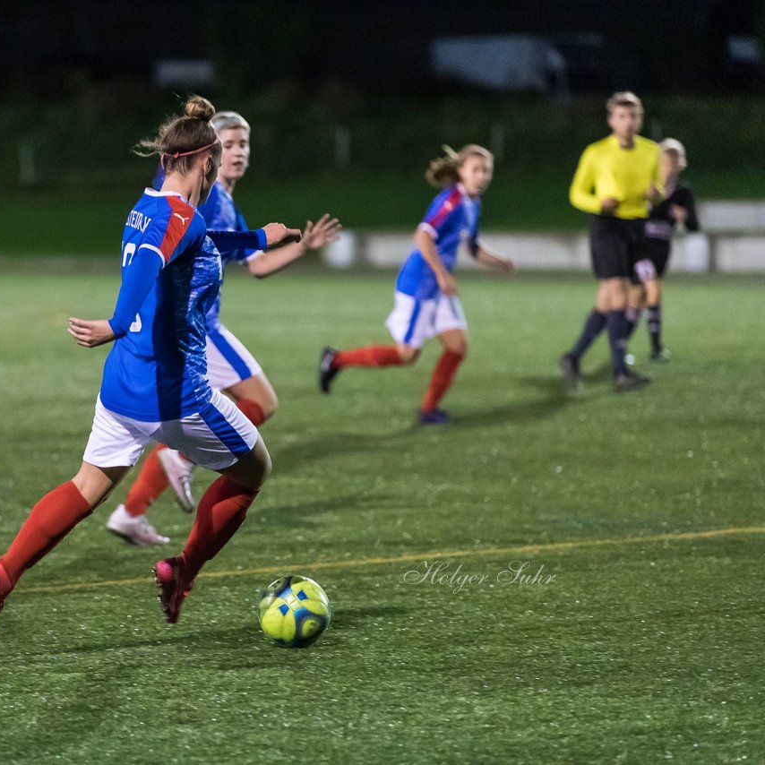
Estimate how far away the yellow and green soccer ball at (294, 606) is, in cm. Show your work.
Edges: (258, 612), (331, 612)
Physical span ≈ 24.1 cm
Span in pixels = 331 - 258 = 73 px
Focal length ≈ 3270 px
Distance = focal length × physical span / span in pixels = 3270 × 24.1 / 73 = 1079.5 cm
